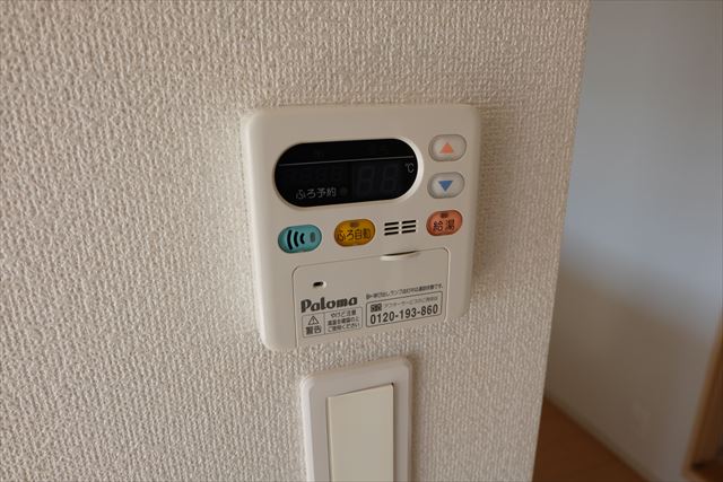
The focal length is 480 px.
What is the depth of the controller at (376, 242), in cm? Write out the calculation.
Opposite edges: (359, 105), (359, 334)
Actual span: about 12.2 cm
Apparent span = 334 - 105 = 229 px
Depth = focal length * actual span / apparent span = 480 * 12.2 / 229 = 25.6 cm
